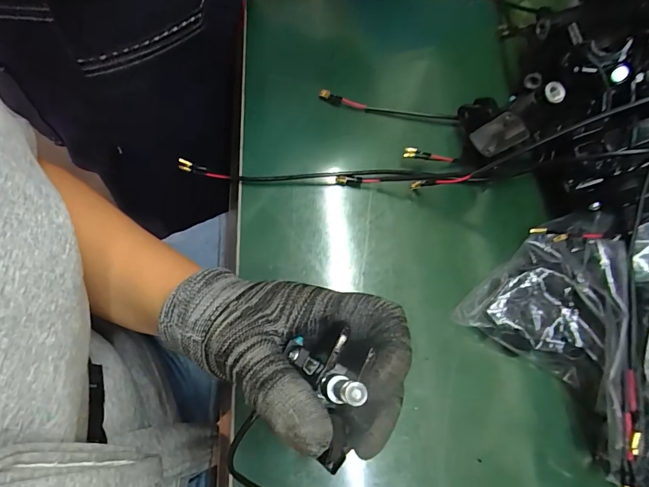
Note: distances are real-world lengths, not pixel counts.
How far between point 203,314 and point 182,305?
0.82 inches

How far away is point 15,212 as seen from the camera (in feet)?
0.552

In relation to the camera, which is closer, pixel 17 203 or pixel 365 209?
pixel 17 203

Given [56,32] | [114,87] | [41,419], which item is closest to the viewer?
[41,419]

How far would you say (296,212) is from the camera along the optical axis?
0.326 metres

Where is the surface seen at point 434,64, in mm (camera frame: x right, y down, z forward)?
(145, -238, 550)

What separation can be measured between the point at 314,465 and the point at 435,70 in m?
0.503

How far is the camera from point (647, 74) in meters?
0.332

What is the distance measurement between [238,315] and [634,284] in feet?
0.839

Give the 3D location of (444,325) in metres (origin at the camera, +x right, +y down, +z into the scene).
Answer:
(0.088, 0.061, 0.300)

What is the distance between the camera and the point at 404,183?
345 mm

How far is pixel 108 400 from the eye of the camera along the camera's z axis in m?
0.260

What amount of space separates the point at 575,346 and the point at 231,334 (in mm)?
222

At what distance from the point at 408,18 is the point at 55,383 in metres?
0.563

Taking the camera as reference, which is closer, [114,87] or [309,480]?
[309,480]

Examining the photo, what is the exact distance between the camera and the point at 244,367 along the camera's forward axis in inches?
7.19

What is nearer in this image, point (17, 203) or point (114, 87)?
point (17, 203)

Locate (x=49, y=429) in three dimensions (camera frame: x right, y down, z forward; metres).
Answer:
(-0.115, 0.078, 0.158)

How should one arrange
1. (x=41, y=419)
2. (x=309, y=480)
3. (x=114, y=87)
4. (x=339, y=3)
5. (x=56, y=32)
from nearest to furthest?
(x=41, y=419), (x=309, y=480), (x=56, y=32), (x=114, y=87), (x=339, y=3)

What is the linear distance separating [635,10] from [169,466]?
0.493 m

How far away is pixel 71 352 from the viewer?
0.571 feet

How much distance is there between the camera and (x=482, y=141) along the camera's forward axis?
0.346m

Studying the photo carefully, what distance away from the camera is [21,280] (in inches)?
6.26
